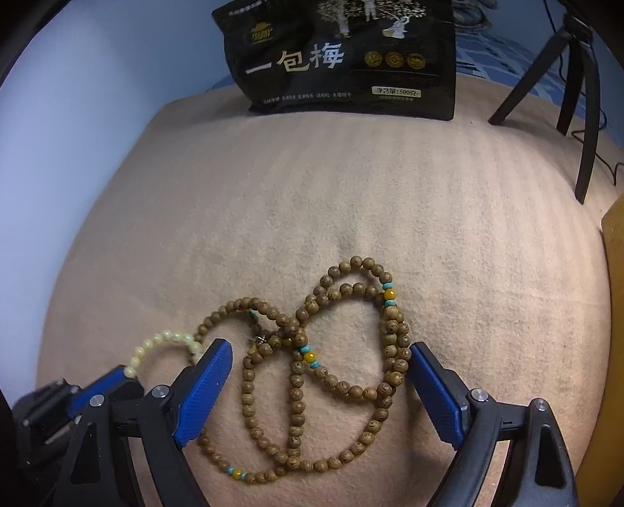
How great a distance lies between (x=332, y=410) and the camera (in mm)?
100

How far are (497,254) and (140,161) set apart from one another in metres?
0.46

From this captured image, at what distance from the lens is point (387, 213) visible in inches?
5.84

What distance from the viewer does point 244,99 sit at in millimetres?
305

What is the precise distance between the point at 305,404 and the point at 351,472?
43mm

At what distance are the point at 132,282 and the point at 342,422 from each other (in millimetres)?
202

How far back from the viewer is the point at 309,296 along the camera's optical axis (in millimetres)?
130

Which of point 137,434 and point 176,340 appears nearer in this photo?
point 137,434

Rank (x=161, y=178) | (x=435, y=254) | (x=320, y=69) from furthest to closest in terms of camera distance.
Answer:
(x=161, y=178) → (x=320, y=69) → (x=435, y=254)

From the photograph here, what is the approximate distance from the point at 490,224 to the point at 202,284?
19.5 centimetres

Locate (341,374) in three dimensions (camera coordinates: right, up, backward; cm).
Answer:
(1.4, -5.8, -10.8)

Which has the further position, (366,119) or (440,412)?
(366,119)

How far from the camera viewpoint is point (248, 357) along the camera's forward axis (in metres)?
0.12

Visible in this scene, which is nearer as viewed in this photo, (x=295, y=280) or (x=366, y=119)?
(x=295, y=280)

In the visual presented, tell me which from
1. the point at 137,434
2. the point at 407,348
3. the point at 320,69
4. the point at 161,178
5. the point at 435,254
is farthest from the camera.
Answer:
the point at 161,178

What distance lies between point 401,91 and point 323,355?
0.756 feet

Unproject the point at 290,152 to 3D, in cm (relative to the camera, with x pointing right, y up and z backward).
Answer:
(-1.9, 8.9, -20.4)

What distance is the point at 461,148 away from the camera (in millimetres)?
165

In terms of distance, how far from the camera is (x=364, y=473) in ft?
0.26

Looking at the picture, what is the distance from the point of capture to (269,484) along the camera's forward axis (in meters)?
0.08

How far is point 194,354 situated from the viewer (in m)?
0.13

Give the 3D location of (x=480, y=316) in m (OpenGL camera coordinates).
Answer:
(0.088, -0.031, -0.103)

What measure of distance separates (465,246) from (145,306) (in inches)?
9.07
